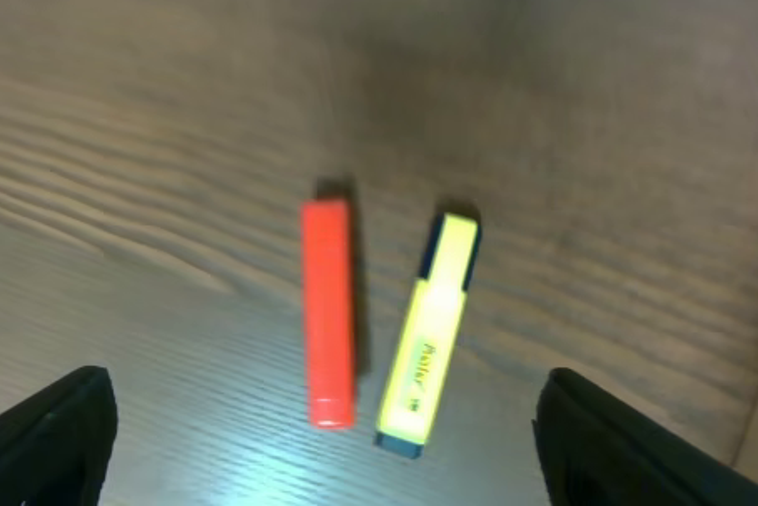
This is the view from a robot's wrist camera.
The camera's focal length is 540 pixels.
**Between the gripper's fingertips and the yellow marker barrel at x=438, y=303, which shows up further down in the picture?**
the gripper's fingertips

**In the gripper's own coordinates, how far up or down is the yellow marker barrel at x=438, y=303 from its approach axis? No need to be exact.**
down 0.08 metres

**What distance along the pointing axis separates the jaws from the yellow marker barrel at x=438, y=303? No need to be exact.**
0.14 metres

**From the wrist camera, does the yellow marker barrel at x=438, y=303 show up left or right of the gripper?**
right

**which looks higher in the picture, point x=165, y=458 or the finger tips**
the finger tips

